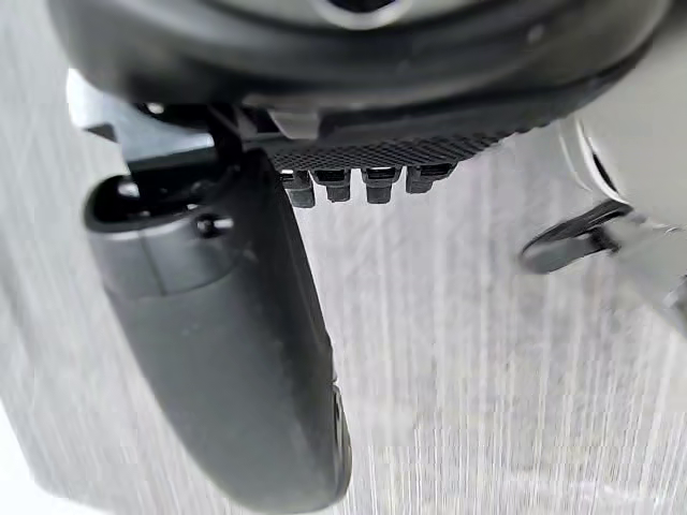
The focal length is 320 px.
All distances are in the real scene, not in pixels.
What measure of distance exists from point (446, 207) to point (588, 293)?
0.284m

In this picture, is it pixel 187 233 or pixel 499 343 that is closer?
pixel 187 233

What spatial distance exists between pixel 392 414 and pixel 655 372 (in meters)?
0.497

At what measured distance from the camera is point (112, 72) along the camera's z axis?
46 mm

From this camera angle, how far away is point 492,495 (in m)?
0.721

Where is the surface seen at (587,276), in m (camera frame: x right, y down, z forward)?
(0.398, 0.022, 0.541)

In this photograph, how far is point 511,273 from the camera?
1.876ft

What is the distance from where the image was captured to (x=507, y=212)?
540mm

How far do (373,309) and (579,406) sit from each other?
1.428ft

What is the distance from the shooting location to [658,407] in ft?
1.922

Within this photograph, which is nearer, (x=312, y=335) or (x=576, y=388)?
(x=312, y=335)

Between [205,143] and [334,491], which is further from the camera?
[334,491]

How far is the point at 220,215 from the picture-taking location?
0.052 meters

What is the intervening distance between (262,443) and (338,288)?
0.591 m

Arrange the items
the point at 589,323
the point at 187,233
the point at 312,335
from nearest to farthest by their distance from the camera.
the point at 187,233 < the point at 312,335 < the point at 589,323

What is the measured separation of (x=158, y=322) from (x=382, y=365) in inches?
26.51

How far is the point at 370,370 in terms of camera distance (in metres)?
0.698

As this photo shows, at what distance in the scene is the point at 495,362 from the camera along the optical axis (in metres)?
0.630

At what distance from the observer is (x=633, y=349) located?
0.562 metres

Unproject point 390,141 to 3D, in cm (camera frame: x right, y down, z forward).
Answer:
(0.8, -2.6, 6.9)

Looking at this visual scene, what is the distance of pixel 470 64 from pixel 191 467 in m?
1.181

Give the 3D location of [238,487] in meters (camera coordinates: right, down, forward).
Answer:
(-0.026, 0.052, 0.074)

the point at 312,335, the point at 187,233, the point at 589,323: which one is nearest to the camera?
the point at 187,233
